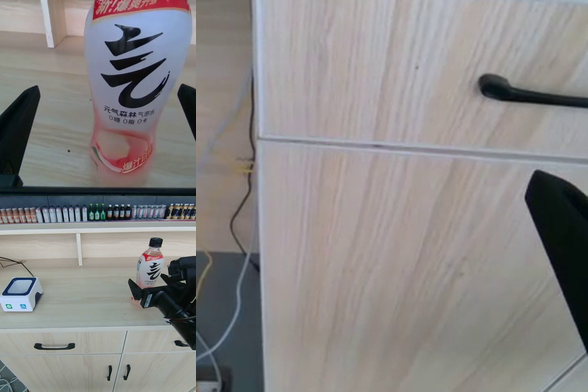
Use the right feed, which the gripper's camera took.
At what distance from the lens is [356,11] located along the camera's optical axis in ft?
0.870

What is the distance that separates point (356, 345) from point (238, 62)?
0.575 m

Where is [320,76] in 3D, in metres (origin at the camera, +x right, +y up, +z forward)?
(-0.046, 0.075, 0.293)

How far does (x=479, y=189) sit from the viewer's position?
376 mm

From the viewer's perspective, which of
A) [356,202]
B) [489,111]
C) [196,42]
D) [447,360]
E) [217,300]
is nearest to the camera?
[489,111]

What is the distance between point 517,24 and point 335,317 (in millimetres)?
354

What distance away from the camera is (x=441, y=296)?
488 millimetres

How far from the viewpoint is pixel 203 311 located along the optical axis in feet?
3.707

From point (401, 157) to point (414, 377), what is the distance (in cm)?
39.8

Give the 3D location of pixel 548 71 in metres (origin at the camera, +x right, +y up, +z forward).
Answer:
(0.094, 0.076, 0.306)

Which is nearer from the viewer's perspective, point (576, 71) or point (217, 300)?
point (576, 71)

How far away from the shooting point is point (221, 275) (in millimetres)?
1202

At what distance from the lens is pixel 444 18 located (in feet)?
0.897

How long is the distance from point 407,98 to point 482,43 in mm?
55

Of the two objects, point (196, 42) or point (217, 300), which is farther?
point (217, 300)

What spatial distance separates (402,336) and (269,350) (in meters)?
0.172

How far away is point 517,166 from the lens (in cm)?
36.1

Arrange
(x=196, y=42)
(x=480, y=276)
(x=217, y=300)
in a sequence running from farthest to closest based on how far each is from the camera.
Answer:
(x=217, y=300)
(x=196, y=42)
(x=480, y=276)

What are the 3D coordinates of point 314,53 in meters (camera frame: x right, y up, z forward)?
(-0.047, 0.086, 0.281)

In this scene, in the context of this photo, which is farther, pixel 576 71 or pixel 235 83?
pixel 235 83

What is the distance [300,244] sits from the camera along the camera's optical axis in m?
0.415

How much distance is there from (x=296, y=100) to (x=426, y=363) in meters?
0.420

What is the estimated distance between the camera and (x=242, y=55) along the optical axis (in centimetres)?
84.4
